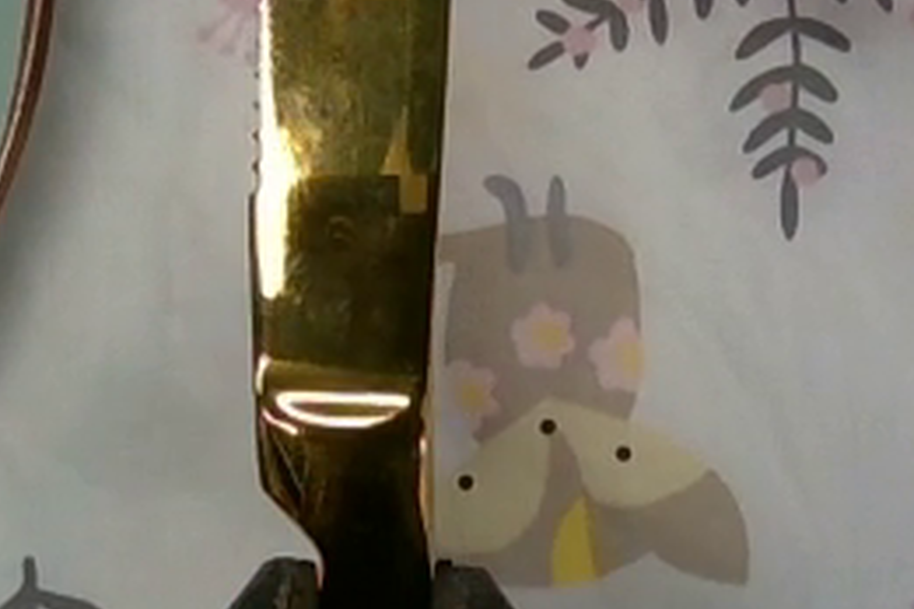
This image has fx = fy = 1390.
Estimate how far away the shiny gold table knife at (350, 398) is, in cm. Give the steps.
Actual size ~ 1.7 cm
Edge pixels: (258, 397), (426, 399)
Size in the image = sqrt((426 - 258)**2 + (399 - 397)**2) = 168 px
Depth = focal length * actual size / size in the image = 1390 * 1.7 / 168 = 14.1 cm
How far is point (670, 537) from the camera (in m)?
0.193
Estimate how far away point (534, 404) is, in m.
0.192
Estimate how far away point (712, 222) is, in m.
0.194
